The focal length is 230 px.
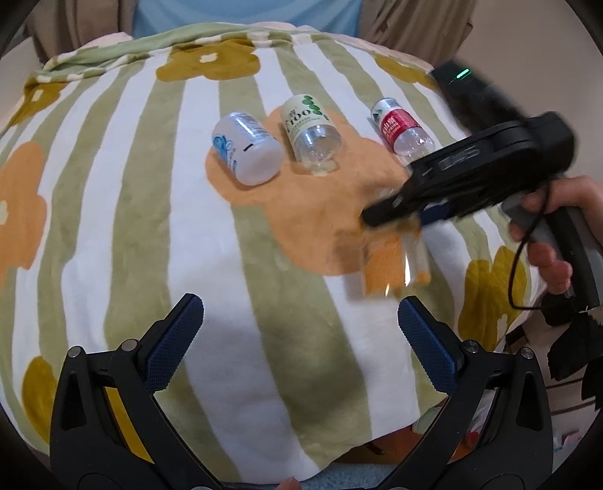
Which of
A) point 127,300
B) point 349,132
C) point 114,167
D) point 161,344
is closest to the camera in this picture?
point 161,344

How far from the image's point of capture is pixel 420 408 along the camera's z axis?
0.156 metres

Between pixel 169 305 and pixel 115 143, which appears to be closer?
pixel 169 305

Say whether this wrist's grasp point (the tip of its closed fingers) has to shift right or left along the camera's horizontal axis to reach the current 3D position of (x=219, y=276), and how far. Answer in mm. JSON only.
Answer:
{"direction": "left", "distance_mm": 71}

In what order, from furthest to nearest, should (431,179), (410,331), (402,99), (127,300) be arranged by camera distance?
(402,99) > (127,300) > (431,179) > (410,331)

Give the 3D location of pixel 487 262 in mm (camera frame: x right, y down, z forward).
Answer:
(269, 44, 260)

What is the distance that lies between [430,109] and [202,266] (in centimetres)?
58.6

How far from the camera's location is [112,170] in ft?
0.699

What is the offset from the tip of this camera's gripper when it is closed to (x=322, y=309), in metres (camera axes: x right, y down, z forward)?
(0.017, 0.031, 0.062)

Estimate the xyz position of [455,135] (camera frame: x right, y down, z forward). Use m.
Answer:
(0.363, -0.230, 0.430)

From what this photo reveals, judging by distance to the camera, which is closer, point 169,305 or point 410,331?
point 410,331

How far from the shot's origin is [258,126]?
0.746 ft

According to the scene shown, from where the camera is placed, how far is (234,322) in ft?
0.560

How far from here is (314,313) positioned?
189 millimetres

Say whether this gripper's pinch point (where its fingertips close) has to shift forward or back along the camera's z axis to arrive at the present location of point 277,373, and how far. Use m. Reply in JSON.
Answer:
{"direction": "forward", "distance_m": 0.026}

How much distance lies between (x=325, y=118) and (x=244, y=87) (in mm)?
195

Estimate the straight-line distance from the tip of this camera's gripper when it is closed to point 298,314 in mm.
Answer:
65

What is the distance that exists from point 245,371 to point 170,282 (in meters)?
0.096

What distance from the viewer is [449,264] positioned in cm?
24.3

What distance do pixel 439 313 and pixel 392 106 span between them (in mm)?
314

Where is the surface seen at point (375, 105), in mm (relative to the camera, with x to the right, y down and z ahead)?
(124, -216, 341)

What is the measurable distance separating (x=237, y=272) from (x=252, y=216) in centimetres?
5.9

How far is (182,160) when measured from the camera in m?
0.243

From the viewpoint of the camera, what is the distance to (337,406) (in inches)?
5.95

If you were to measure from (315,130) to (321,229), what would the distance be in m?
0.119

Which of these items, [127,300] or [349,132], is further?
[349,132]

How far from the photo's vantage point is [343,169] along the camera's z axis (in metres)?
0.284
